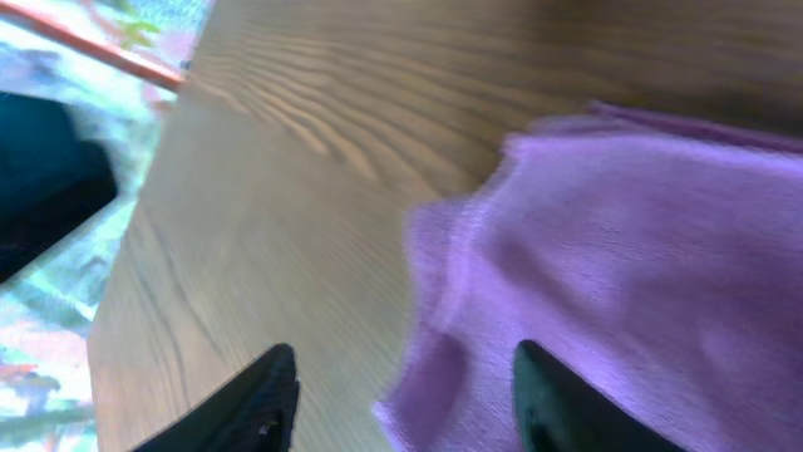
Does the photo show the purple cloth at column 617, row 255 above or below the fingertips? Above.
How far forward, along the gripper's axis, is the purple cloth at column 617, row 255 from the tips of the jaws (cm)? ~4.6 centimetres.
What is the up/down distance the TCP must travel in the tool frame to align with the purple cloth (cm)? Up 0.6 centimetres.
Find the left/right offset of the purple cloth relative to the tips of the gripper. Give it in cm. Right 7.2 centimetres.
